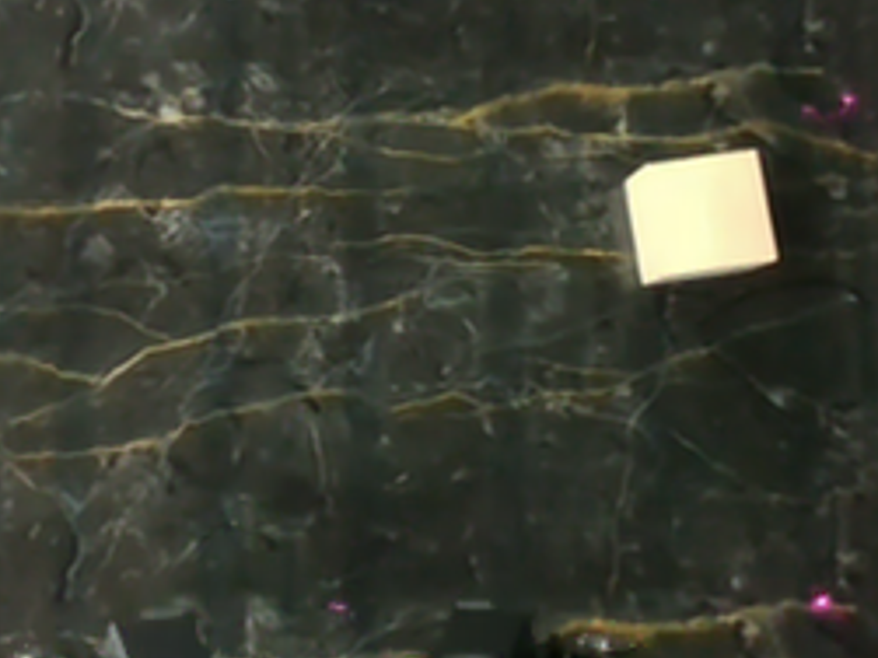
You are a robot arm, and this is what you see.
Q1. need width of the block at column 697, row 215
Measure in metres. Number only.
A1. 0.040

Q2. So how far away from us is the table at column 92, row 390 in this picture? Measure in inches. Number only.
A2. 17.1

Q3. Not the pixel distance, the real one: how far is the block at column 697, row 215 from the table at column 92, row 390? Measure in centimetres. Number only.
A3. 17.0

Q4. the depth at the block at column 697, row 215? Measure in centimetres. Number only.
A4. 41.7

